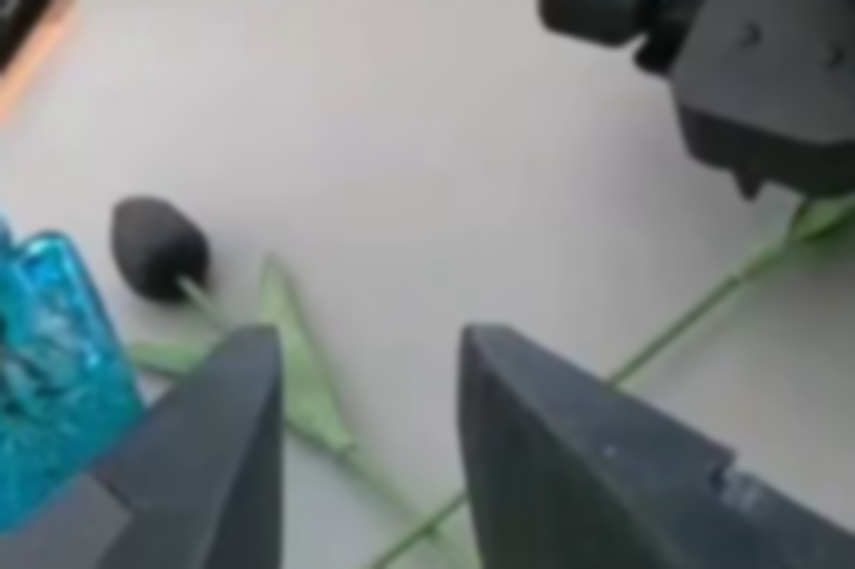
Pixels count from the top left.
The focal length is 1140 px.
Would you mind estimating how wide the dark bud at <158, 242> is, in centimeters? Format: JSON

{"answer_cm": 3.9}

